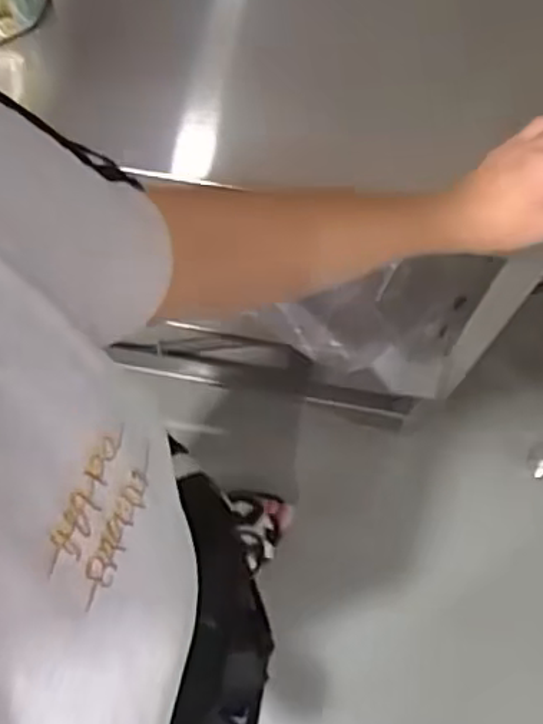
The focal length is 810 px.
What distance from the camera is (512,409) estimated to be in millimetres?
1426

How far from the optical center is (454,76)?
3.401ft

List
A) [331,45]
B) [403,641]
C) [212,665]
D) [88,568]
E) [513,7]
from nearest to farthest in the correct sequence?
[88,568]
[212,665]
[513,7]
[331,45]
[403,641]

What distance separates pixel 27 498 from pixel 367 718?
131.2 cm

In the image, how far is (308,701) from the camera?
4.432ft

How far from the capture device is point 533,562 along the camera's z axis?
1439mm

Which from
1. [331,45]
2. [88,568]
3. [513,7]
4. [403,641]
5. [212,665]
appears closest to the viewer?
[88,568]

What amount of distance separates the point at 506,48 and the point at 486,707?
1.06 metres

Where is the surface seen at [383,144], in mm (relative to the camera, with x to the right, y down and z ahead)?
(166, -324, 1177)

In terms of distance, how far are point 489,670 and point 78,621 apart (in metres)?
1.28

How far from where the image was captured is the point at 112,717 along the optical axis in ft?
1.04

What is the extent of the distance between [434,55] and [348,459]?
2.490 feet

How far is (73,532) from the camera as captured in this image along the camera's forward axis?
29.1 cm

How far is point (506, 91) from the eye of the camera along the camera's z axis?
105.0cm

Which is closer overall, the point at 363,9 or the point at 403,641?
the point at 363,9

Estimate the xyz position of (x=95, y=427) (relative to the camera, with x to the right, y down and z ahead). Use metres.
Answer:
(-0.062, 0.023, 0.291)

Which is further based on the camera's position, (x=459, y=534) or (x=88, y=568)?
(x=459, y=534)

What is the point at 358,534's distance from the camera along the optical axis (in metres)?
1.50

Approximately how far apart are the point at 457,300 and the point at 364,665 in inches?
28.76

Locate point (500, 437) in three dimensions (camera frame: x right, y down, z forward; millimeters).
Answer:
(406, 132, 1442)

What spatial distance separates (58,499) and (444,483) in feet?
4.13

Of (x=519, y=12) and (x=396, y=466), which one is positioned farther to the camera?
(x=396, y=466)

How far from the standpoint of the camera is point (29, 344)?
0.867ft
